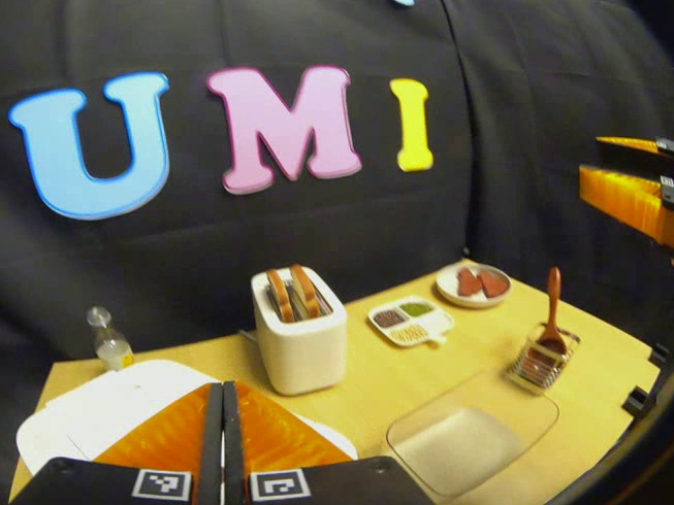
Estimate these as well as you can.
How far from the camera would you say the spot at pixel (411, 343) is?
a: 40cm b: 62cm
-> b
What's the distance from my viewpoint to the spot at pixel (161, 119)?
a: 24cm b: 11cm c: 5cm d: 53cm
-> d
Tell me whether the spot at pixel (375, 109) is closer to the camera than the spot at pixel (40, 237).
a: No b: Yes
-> a
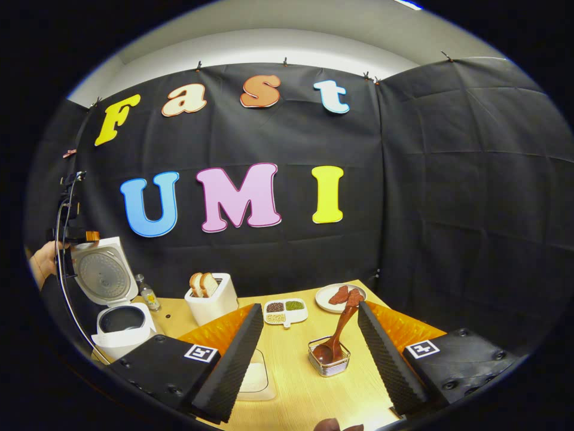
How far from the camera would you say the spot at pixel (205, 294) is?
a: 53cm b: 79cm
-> a
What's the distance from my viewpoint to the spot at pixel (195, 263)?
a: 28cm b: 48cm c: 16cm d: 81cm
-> d
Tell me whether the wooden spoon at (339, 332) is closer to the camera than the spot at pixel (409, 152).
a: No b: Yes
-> b
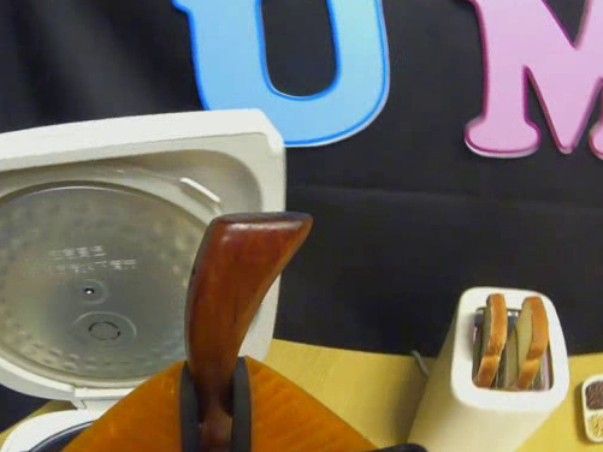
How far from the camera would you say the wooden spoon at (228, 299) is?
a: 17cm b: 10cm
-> b
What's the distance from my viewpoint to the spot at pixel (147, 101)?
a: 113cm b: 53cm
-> b
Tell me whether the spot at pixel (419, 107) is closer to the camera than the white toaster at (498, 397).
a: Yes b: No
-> b
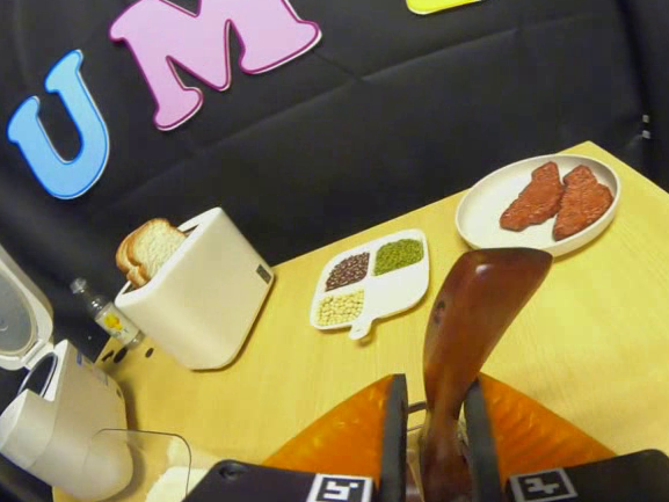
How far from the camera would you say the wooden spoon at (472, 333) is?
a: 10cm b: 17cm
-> a
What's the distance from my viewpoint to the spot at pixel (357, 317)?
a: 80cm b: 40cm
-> b
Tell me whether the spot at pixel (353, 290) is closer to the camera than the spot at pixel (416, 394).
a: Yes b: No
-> b
